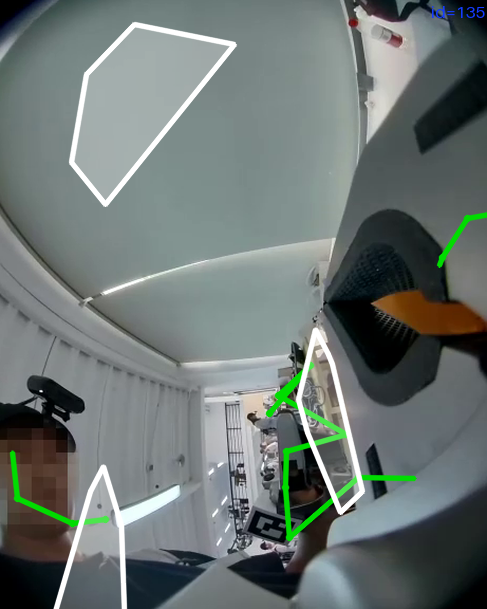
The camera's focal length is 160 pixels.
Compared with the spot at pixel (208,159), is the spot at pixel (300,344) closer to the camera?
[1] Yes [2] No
[2]
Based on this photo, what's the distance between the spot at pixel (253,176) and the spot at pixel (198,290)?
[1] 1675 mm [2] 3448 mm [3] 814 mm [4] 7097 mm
[3]
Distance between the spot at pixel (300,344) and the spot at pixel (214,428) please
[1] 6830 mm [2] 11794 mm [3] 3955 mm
[1]
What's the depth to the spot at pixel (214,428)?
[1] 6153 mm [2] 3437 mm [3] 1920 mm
[1]
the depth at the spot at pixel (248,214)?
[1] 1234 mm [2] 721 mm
[2]
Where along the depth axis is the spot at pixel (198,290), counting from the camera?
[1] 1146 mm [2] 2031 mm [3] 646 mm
[1]
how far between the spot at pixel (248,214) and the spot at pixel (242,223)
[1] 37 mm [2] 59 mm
[2]
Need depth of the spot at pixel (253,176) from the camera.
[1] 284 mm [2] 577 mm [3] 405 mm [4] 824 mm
[2]
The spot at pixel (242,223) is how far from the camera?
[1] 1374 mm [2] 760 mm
[2]
